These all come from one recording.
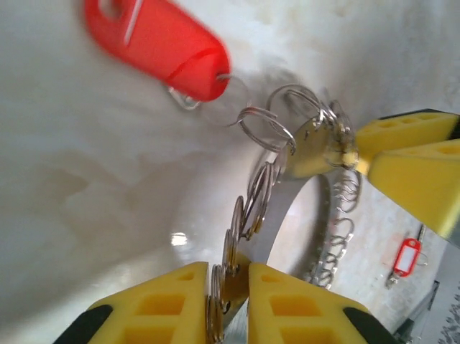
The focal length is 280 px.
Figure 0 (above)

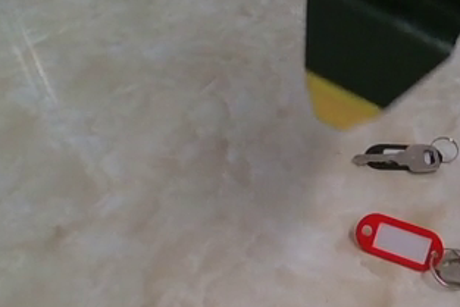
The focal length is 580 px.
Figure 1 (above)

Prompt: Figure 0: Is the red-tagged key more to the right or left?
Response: Left

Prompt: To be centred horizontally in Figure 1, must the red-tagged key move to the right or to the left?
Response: Left

